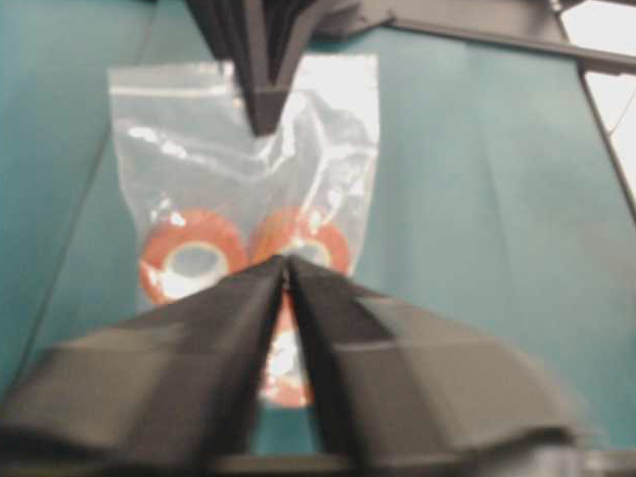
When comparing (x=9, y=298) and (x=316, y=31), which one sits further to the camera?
(x=316, y=31)

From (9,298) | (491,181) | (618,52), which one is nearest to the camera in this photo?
(9,298)

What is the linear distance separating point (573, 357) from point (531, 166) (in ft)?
0.68

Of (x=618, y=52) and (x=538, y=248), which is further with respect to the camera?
(x=618, y=52)

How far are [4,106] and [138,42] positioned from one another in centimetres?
15.5

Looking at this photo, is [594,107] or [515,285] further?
[594,107]

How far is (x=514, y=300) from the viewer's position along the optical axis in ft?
1.54

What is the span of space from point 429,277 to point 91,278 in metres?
0.23

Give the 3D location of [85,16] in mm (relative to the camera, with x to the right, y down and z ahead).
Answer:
(-236, -225, 651)

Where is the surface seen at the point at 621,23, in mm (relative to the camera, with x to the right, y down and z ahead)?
(393, -279, 845)

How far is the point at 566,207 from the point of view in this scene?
21.88 inches

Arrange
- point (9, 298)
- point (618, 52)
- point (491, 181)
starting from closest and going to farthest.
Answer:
point (9, 298), point (491, 181), point (618, 52)

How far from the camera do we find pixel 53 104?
0.54 m

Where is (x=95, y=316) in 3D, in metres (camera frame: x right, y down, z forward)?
(-0.139, 0.049, 0.405)

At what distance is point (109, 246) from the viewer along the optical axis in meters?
0.45

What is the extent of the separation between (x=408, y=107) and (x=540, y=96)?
15.6 cm

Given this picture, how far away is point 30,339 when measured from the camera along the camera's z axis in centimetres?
38.5

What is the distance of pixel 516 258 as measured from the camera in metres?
0.50

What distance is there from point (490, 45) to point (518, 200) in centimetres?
26.3

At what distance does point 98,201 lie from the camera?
47.3 centimetres

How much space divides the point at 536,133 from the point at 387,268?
0.26 m

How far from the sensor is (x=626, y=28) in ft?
2.74

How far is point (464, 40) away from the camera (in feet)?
2.42
